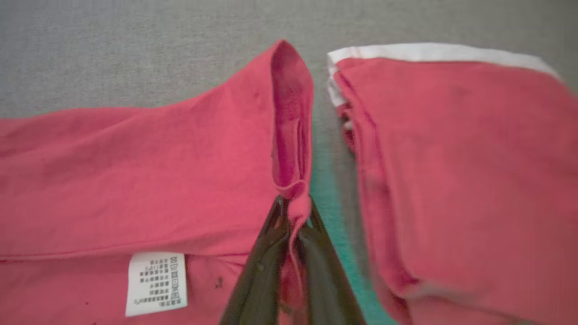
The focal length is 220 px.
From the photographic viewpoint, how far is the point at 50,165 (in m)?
0.115

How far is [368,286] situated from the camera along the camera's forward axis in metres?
0.124

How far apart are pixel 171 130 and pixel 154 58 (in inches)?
2.62

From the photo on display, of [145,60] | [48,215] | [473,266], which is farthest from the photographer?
[145,60]

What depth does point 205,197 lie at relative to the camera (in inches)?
4.53

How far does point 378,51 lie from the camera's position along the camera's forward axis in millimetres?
139

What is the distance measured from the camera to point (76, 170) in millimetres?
117

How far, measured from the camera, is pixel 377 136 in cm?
9.8

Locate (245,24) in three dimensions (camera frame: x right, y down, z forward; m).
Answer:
(-0.030, -0.099, 0.160)

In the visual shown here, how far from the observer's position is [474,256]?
8.1 centimetres

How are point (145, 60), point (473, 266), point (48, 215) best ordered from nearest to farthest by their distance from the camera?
1. point (473, 266)
2. point (48, 215)
3. point (145, 60)

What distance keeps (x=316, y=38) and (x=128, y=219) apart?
0.162 meters

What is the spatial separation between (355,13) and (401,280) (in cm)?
17.8

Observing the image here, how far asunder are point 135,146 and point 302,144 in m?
0.090

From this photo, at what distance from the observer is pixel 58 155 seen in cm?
11.5

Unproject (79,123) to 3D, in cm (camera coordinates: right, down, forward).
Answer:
(-11.8, -2.2, 12.3)

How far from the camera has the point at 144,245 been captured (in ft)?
0.351

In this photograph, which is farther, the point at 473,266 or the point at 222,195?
the point at 222,195

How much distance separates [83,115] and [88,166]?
1.21 inches

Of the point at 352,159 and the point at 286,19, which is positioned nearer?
the point at 352,159

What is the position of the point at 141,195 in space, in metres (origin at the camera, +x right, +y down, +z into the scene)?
(-0.076, 0.017, 0.115)

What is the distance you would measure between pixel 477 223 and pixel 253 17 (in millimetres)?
181
